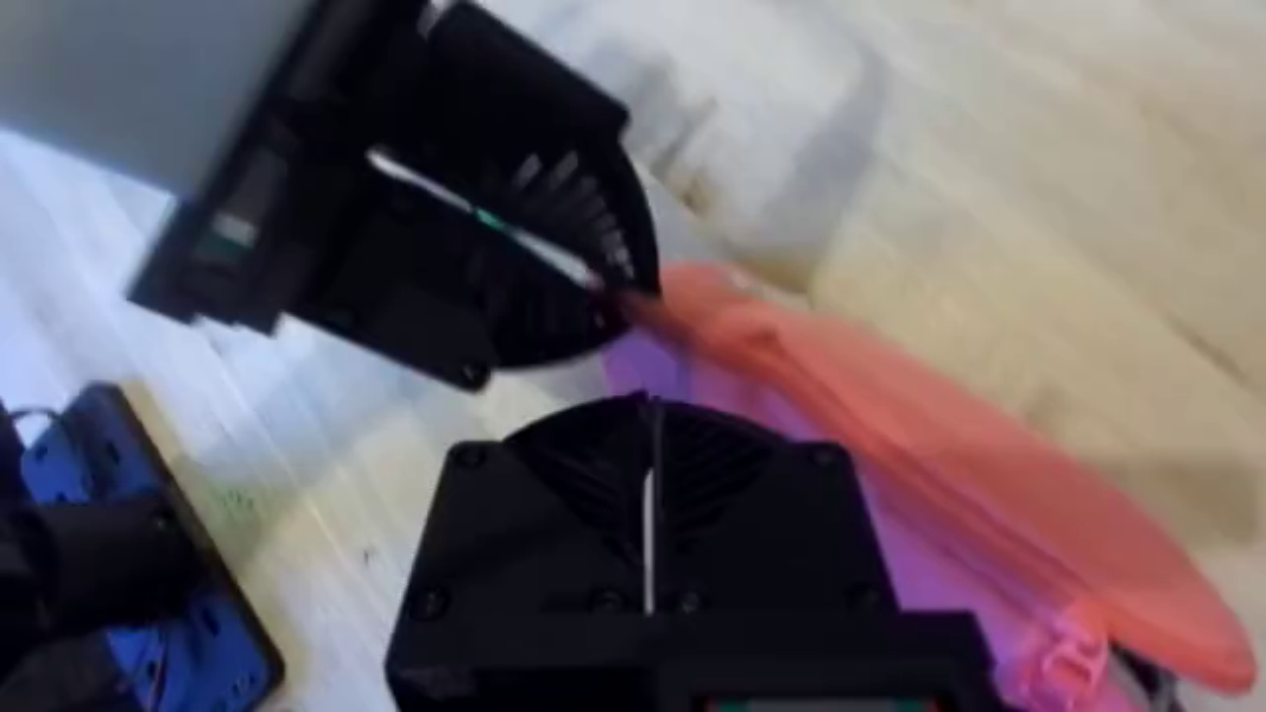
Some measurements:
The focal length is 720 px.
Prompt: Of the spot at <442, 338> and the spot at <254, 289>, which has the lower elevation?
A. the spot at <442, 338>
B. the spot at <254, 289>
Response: A

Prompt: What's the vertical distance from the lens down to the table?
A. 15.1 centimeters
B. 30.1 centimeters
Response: B

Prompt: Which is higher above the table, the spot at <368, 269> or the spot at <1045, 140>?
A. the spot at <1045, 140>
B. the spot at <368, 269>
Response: B

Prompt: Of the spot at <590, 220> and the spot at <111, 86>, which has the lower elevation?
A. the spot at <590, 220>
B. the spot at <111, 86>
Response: A

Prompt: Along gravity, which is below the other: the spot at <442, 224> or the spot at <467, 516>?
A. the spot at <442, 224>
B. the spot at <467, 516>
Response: A

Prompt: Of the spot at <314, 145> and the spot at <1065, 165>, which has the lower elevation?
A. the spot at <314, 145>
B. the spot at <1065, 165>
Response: B

